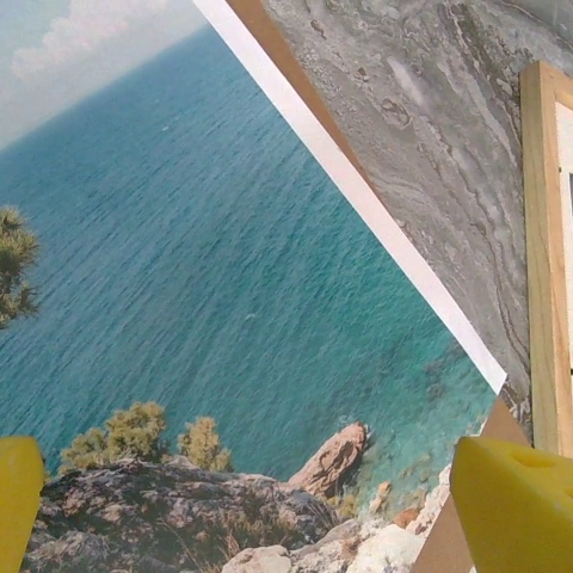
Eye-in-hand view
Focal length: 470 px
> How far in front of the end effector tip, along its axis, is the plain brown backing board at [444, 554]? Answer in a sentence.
The approach-axis offset between the TCP and the plain brown backing board is 7.9 cm.
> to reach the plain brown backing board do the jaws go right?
yes
